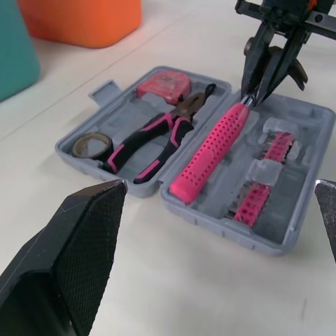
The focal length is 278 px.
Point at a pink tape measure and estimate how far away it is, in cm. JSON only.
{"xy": [161, 85], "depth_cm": 35.6}
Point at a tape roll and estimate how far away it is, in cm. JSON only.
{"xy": [87, 145], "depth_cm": 29.7}
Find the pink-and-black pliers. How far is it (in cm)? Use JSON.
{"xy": [155, 135], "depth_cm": 30.5}
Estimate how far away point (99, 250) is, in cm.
7.7
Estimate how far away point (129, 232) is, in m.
0.234
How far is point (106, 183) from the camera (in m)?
0.089
